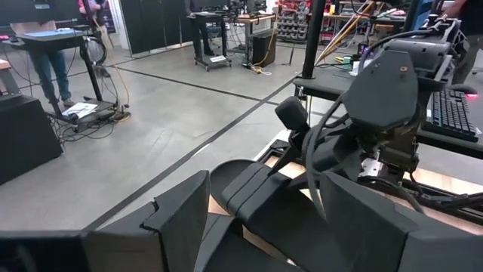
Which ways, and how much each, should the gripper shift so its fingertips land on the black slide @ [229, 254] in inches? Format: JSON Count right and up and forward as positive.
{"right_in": -1.2, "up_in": -8.1, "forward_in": 6.3}
